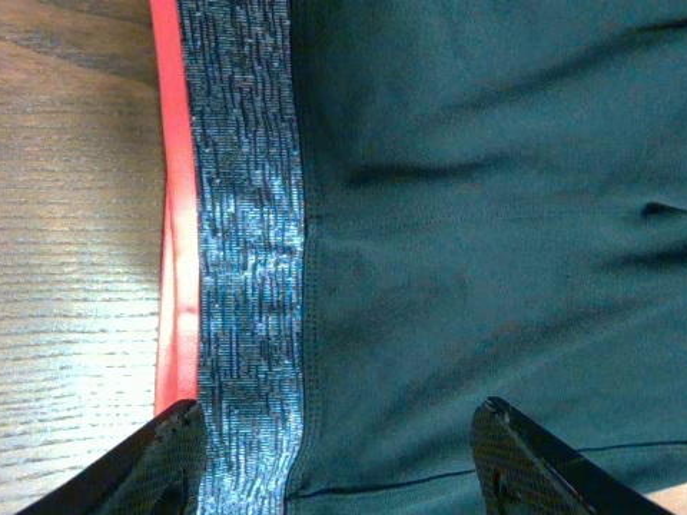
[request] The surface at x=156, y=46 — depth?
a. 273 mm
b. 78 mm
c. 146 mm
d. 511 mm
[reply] c. 146 mm
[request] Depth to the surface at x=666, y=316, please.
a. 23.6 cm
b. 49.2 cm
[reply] a. 23.6 cm
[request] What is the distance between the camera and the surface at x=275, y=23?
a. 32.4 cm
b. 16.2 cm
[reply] b. 16.2 cm
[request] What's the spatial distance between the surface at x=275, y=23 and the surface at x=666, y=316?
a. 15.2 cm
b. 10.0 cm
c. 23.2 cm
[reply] c. 23.2 cm
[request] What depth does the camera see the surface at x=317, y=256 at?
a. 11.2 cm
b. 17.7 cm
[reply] b. 17.7 cm
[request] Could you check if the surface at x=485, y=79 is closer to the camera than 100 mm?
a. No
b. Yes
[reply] a. No
